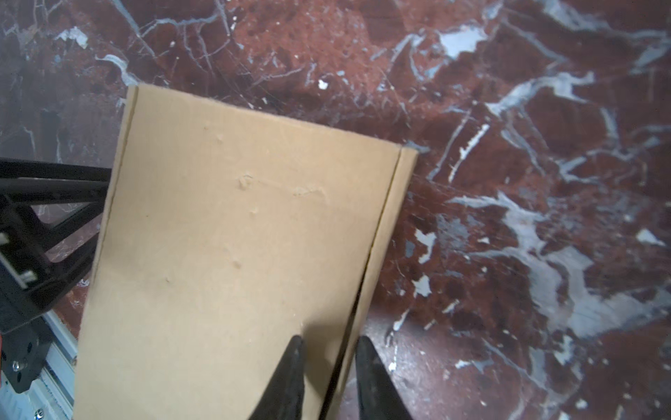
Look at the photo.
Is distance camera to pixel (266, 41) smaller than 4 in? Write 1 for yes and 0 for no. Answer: 0
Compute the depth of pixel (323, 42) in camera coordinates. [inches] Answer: 5.9
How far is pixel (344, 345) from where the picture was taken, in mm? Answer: 89
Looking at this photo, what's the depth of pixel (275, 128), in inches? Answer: 4.1
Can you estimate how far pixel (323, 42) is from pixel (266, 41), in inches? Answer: 1.7
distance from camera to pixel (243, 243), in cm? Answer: 10.8
